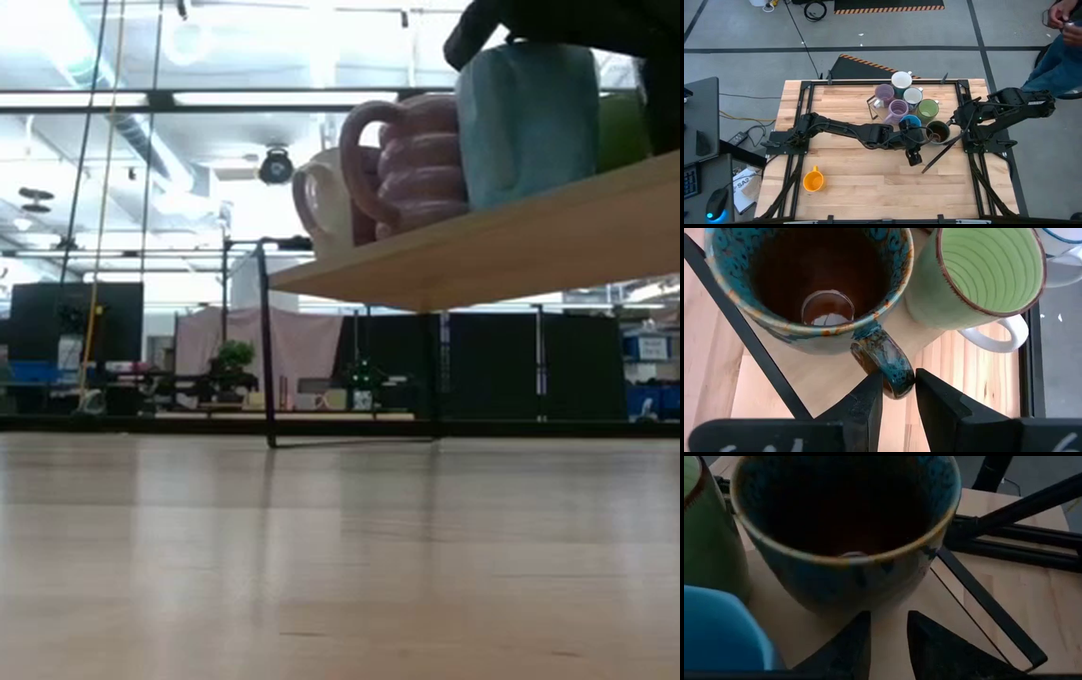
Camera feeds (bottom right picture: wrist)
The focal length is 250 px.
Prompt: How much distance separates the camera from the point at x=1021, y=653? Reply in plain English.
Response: Roughly 16.7 cm from the viewpoint.

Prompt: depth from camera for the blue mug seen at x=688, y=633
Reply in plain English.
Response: It's about 10.3 cm away.

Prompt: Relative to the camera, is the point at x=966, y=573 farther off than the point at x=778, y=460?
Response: Yep.

